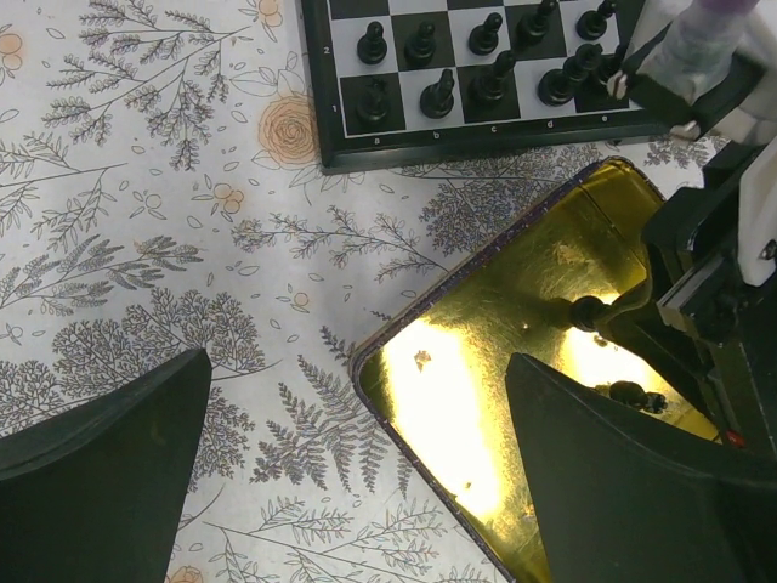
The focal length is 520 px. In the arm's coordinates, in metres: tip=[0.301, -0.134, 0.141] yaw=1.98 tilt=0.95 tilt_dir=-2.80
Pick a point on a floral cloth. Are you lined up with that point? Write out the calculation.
Floral cloth: pixel (106, 224)
Where the gripper would land if lowered vertically: (340, 351)
Gap right in the image ~ -0.125 m
Gap up in the image ~ 0.066 m
Image right, in the arm's axes = (cos(yaw), sin(yaw)) = (cos(1.98), sin(1.98)) = (-0.398, 0.917)
Image up, in the arm's axes = (-sin(yaw), cos(yaw)) = (-0.917, -0.398)
Move = gap right * image right + gap up * image up = -0.125 * (-0.398, 0.917) + 0.066 * (-0.917, -0.398) = (-0.011, -0.141) m
Target = tip + move = (0.301, -0.134) + (-0.011, -0.141) = (0.290, -0.275) m
Length of the move = sqrt((-0.011)**2 + (-0.141)**2) = 0.141 m
Lined up (within 0.02 m)? 0.141 >= 0.02, so no
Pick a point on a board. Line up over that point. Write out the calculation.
Board: pixel (485, 130)
Where the gripper would land if lowered vertically: (340, 351)
Gap right in the image ~ 0.075 m
Gap up in the image ~ 0.118 m
Image right, in the arm's axes = (cos(yaw), sin(yaw)) = (cos(1.98), sin(1.98)) = (-0.398, 0.917)
Image up, in the arm's axes = (-sin(yaw), cos(yaw)) = (-0.917, -0.398)
Move = gap right * image right + gap up * image up = 0.075 * (-0.398, 0.917) + 0.118 * (-0.917, -0.398) = (-0.138, 0.022) m
Target = tip + move = (0.301, -0.134) + (-0.138, 0.022) = (0.163, -0.112) m
Length of the move = sqrt((-0.138)**2 + 0.022**2) = 0.140 m
Lined up already (within 0.02 m)? 0.140 >= 0.02, so no
